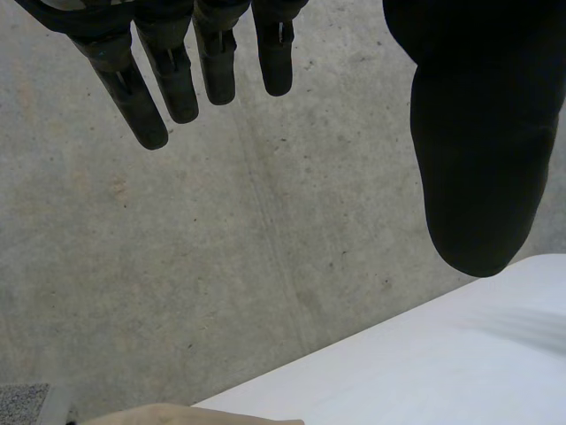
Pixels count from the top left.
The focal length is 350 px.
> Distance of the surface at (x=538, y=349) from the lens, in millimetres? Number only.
467
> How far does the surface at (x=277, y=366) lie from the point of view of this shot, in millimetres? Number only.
669
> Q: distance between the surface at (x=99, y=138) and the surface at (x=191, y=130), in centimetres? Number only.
16.0
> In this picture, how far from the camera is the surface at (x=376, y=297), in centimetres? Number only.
74.3
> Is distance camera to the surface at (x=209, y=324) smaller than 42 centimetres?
No
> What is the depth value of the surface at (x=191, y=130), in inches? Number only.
25.8
